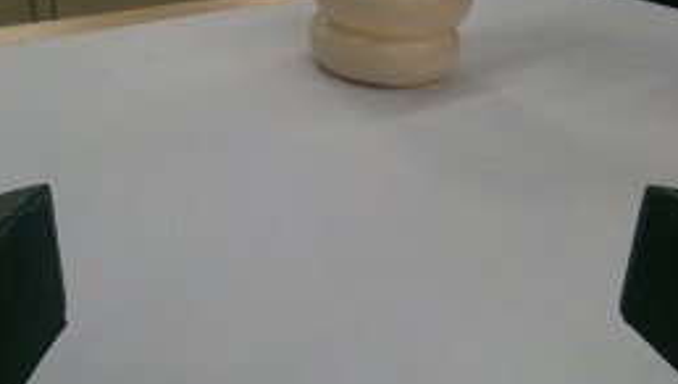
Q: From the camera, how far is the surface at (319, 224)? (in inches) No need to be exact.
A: About 10 inches from the camera.
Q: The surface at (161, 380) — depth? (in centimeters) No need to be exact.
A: Roughly 17 centimeters from the viewpoint.
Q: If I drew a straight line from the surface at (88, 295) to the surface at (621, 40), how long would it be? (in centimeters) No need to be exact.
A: I get 48 centimeters.
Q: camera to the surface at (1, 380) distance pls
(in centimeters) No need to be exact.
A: Around 7 centimeters.
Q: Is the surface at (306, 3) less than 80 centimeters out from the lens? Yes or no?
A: Yes.
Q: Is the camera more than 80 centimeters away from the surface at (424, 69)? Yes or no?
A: No.
